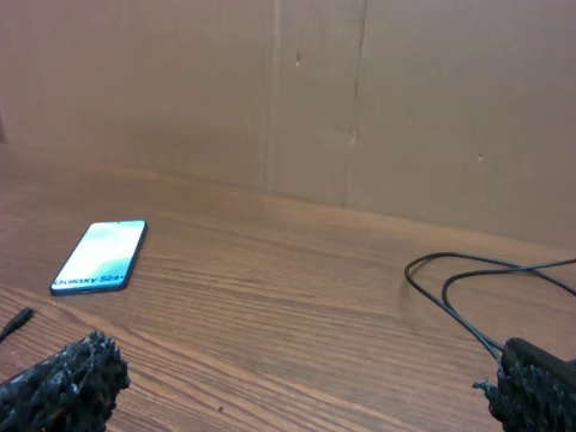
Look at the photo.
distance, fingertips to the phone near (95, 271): 16.5 inches
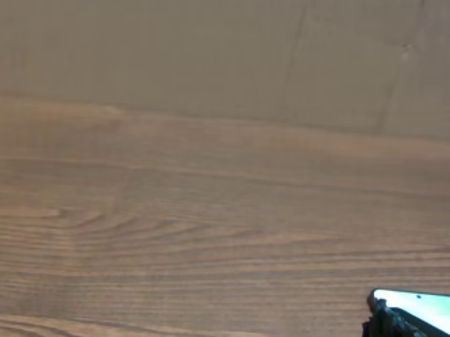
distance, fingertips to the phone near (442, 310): 12.3 inches
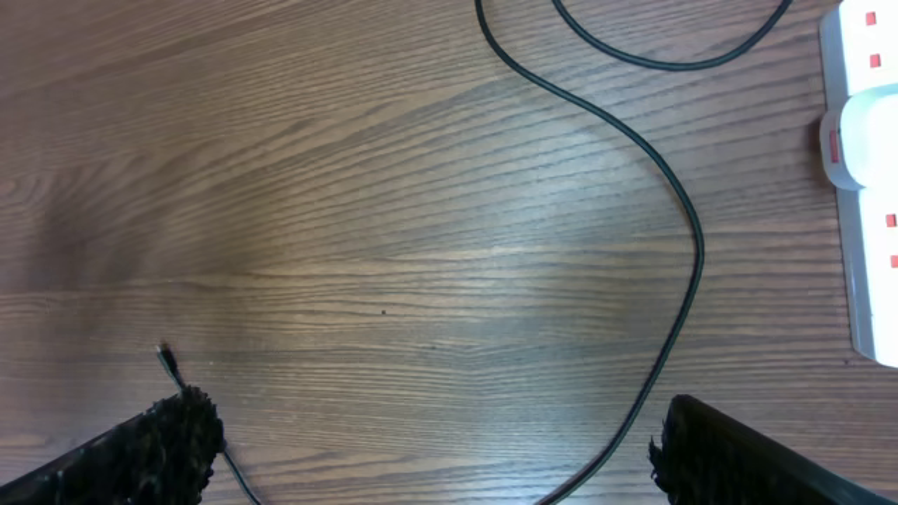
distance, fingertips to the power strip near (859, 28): 12.1 inches
